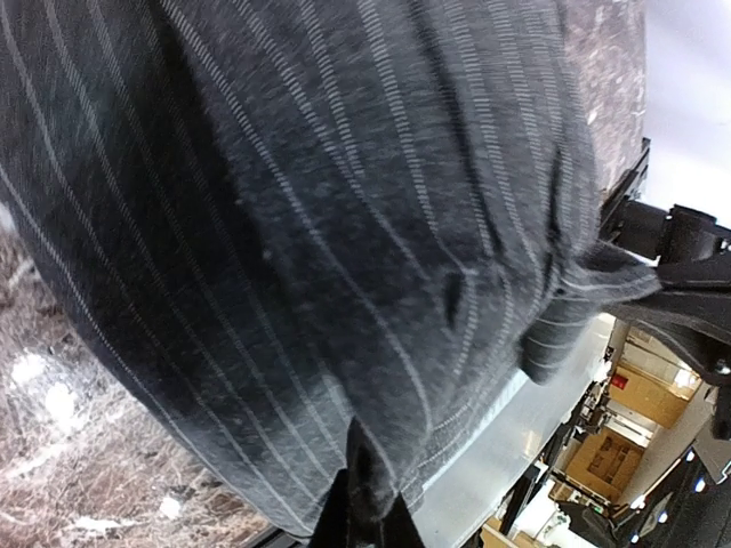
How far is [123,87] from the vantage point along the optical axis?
0.069 meters

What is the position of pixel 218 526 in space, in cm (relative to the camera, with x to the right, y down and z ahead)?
(-6.6, 12.2, 15.5)

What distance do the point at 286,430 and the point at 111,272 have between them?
8.5 cm

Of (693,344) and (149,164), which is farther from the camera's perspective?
(693,344)

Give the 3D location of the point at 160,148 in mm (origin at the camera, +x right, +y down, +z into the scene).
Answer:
(-45, -29, 80)

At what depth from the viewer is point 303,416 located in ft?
0.455

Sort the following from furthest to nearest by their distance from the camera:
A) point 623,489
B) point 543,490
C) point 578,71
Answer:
point 623,489, point 543,490, point 578,71

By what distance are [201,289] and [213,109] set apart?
0.153 feet

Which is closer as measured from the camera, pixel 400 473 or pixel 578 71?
pixel 400 473

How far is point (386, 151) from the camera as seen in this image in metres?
0.098

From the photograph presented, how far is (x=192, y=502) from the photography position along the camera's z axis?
0.459 feet

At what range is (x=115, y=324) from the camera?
0.087m

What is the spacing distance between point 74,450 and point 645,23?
2.191ft

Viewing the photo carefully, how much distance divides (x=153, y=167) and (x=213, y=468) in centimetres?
10.1

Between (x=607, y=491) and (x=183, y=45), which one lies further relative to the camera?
(x=607, y=491)

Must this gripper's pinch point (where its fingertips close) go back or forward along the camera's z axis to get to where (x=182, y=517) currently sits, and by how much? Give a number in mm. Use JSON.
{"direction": "forward", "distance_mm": 46}

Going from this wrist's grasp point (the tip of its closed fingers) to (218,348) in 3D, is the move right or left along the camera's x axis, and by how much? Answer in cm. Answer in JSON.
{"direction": "left", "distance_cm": 4.2}

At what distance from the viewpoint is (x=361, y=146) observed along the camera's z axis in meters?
0.095

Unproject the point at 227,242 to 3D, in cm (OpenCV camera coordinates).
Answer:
(-3.3, -0.9, 9.9)

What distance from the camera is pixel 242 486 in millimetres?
128

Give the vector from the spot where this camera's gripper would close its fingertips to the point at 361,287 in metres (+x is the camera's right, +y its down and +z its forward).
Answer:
(-0.001, -0.051, 0.005)

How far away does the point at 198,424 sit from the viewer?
11.0 cm

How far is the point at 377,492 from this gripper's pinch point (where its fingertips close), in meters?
0.018

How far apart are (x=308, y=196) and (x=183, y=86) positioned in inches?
1.62

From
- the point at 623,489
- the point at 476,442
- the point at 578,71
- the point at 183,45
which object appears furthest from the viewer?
the point at 623,489

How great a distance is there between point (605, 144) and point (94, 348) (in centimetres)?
41.2

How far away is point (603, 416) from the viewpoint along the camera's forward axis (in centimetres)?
311.3
